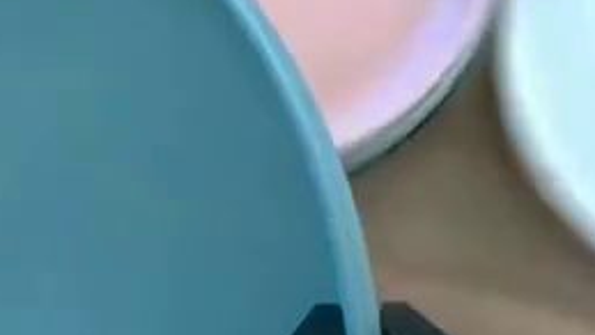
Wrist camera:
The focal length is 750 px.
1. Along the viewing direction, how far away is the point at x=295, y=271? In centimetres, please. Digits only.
11.8
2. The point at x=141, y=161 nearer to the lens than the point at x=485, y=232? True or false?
true
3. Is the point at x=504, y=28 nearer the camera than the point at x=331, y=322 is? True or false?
false
